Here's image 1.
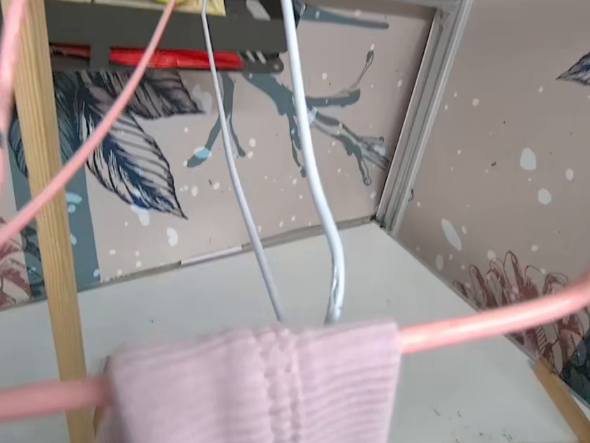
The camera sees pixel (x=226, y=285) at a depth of 72.1 centimetres.
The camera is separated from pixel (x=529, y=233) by 75.5 centimetres.
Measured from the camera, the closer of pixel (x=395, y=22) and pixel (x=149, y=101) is pixel (x=149, y=101).
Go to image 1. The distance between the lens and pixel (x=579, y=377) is 72.3 centimetres.
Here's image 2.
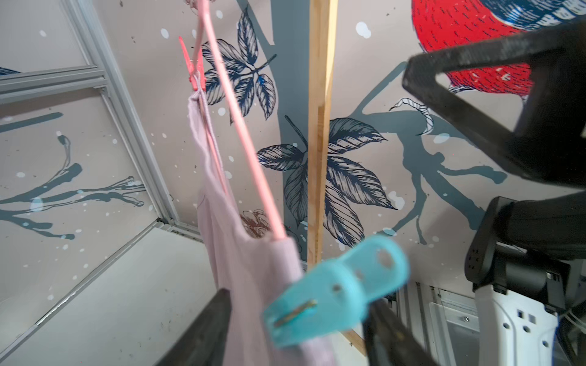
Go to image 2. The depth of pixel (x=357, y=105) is 34.5 centimetres.
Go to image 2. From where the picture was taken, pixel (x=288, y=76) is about 35.6 centimetres away.
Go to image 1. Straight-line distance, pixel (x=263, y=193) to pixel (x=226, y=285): 18.7 centimetres.
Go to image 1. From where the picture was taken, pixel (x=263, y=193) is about 83.8 centimetres away.
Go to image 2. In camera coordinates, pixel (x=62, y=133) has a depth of 45.4 centimetres.
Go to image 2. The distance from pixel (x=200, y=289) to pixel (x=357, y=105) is 51.3 centimetres.
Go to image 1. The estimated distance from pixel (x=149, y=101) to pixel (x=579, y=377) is 76.1 centimetres.
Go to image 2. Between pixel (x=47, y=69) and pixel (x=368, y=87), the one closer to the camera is pixel (x=368, y=87).
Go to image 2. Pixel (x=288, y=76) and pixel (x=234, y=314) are 33.2 centimetres apart.
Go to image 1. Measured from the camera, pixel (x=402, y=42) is 82.8 centimetres away.
